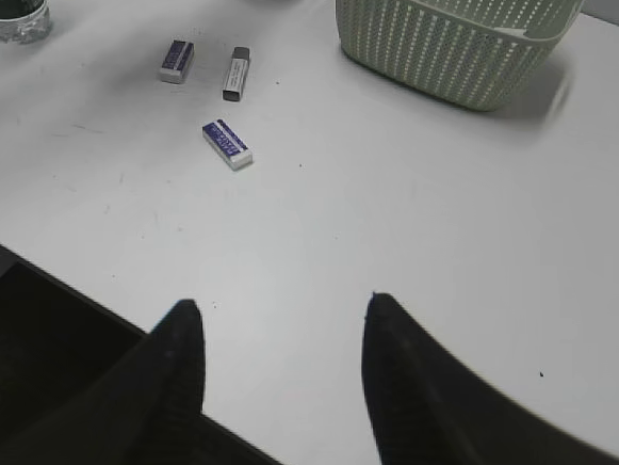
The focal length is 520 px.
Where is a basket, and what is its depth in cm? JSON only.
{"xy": [460, 57], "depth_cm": 43.9}
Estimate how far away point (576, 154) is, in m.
0.461
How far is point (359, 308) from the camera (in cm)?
36.1
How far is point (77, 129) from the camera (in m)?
0.442
